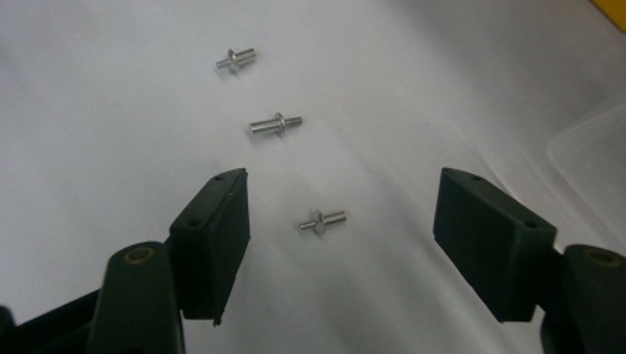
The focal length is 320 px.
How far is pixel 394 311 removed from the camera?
113 mm

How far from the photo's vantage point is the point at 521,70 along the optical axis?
0.134 metres

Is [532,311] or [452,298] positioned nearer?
[532,311]

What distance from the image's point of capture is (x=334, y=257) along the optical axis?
0.385 feet

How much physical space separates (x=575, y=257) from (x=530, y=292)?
0.039 feet

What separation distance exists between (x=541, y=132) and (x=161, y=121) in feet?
0.500

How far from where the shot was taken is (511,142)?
0.127 m

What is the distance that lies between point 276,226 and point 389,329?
5.4 cm

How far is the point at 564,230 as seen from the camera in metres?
0.119

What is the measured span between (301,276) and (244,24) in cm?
10.7

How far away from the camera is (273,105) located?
0.426ft

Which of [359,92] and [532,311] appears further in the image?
[359,92]

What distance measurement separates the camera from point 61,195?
0.122 m

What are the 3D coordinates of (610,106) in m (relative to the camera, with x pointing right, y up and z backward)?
(0.122, 0.029, -0.130)

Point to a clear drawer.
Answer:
[589,158]

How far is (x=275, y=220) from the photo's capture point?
0.394ft

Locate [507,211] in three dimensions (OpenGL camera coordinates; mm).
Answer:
(44, -8, -71)
